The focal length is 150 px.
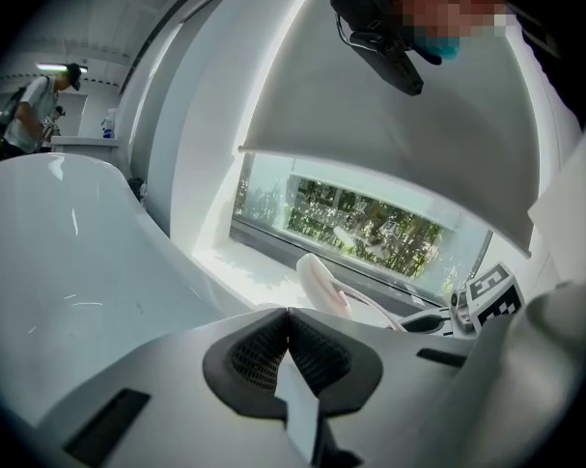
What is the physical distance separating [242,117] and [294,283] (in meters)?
0.49

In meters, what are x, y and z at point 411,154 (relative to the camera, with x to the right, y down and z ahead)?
(0.230, -0.155, 0.221)

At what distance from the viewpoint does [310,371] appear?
0.230ft

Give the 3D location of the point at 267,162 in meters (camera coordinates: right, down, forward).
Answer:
(-0.126, -0.366, 0.701)

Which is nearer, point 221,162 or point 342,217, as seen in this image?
point 221,162

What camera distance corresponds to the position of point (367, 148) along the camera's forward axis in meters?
0.25

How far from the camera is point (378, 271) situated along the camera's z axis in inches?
18.47

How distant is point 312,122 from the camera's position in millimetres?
288

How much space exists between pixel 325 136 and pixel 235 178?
0.939 feet

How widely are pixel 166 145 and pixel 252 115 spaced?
246 mm

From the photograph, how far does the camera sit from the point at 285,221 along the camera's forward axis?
0.73 m

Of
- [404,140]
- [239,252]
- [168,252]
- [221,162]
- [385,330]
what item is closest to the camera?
[385,330]

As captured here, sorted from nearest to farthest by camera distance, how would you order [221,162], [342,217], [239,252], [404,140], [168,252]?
1. [168,252]
2. [404,140]
3. [221,162]
4. [239,252]
5. [342,217]

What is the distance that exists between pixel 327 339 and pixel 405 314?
45.8 cm

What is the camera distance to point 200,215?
0.35 m

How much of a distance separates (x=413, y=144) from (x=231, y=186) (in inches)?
18.50

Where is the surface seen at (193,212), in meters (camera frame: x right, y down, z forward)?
(-0.253, -0.056, 0.329)

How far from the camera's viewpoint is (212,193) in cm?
36.4

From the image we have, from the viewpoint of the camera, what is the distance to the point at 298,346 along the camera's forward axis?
83 millimetres

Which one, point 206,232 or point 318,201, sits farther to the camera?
point 318,201

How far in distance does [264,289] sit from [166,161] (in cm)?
38.6

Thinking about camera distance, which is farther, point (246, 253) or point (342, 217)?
point (342, 217)

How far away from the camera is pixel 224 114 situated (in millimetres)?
288
